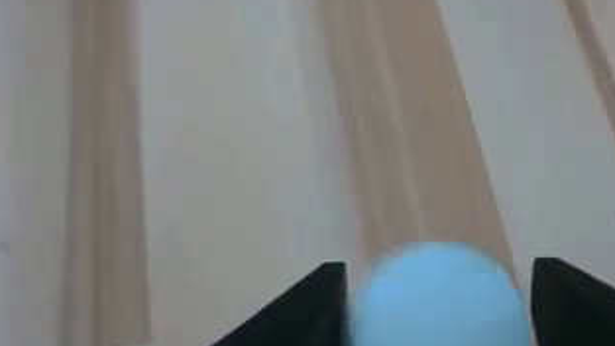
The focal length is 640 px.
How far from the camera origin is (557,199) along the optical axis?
0.529 feet

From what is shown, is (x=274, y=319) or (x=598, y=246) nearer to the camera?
(x=274, y=319)

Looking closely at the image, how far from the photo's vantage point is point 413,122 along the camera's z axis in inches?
6.90

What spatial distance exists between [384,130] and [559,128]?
0.159 ft

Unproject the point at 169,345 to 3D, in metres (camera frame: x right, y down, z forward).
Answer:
(-0.032, 0.041, 0.156)

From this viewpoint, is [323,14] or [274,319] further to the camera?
[323,14]

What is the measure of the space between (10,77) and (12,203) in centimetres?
4.1

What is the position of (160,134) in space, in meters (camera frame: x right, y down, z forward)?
(-0.040, -0.011, 0.182)

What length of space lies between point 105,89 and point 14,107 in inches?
1.01

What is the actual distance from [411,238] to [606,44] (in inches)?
3.35

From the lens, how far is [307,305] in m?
0.086

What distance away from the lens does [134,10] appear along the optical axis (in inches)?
7.96

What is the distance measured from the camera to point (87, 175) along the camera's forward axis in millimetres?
178

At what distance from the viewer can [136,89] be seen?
18.9 cm

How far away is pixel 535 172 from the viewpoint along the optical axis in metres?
0.165

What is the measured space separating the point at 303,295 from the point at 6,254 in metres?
0.110

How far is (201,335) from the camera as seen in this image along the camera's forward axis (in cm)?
15.6

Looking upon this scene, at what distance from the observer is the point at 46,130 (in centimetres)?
18.6

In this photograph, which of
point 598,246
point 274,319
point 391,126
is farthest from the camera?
point 391,126

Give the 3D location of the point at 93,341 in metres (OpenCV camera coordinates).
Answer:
(-0.051, 0.040, 0.159)

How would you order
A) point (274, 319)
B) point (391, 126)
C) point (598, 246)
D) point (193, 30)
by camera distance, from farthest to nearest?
point (193, 30)
point (391, 126)
point (598, 246)
point (274, 319)

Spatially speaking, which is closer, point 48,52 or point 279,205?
point 279,205

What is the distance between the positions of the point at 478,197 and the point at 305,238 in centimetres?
4.6
